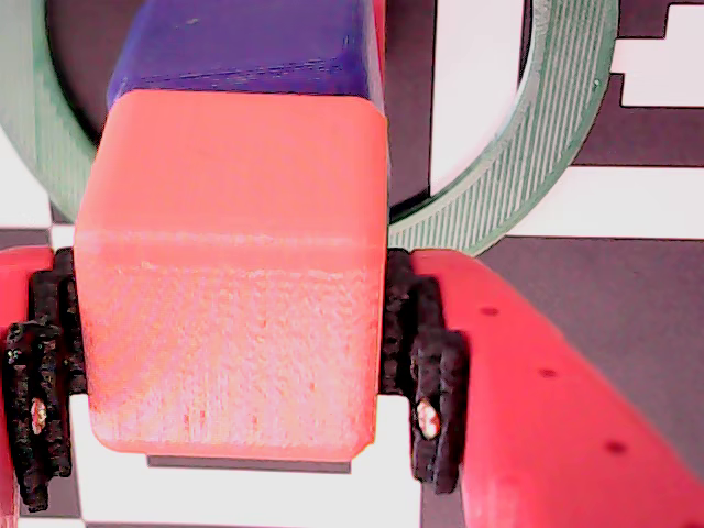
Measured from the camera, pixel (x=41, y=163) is 11 cm away.
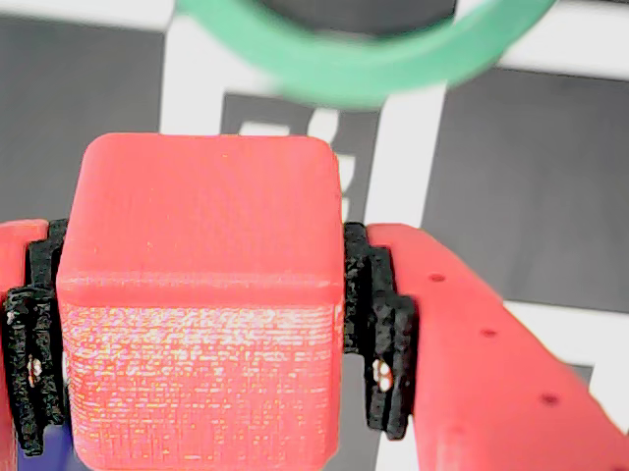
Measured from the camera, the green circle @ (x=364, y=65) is 17 cm away.
